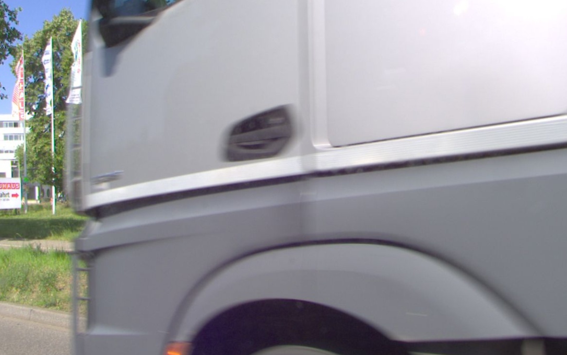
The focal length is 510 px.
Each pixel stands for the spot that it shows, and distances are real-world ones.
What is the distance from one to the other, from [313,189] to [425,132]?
0.39m

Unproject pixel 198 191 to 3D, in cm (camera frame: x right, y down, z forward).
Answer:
(-37, 6, 219)

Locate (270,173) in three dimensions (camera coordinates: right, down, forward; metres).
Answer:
(-0.05, -0.01, 1.83)

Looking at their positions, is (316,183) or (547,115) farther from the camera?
(316,183)

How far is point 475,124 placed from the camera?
1.55m

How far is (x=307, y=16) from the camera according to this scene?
5.12ft

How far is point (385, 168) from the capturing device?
1610 millimetres

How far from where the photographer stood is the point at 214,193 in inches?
73.2

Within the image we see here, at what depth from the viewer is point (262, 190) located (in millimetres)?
1810

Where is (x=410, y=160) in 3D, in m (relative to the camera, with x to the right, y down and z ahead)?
(0.38, -0.05, 1.58)

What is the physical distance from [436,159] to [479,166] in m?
0.12

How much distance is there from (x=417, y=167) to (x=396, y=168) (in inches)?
2.5

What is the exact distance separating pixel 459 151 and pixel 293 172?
0.57 meters

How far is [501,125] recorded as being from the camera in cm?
153

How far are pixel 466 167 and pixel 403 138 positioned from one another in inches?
8.9

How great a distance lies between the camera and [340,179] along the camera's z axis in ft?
5.38

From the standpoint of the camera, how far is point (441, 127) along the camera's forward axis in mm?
1614

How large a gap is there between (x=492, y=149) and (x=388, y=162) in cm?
41

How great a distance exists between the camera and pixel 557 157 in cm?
137
